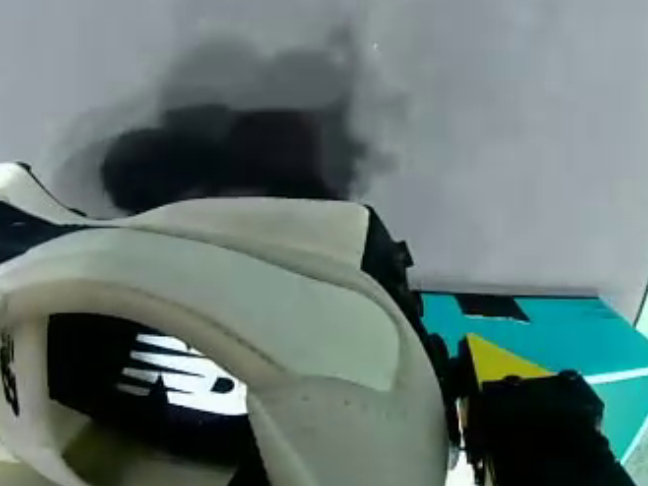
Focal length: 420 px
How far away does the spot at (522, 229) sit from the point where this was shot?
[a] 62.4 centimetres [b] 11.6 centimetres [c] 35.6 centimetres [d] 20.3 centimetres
c
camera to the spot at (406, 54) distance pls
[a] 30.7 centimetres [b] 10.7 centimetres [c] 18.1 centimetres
a
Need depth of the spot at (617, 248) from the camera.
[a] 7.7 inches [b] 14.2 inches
b
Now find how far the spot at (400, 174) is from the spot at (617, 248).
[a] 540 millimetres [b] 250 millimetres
b
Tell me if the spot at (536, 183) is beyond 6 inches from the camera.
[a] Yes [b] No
a
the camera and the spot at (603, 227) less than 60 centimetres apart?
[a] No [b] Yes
b
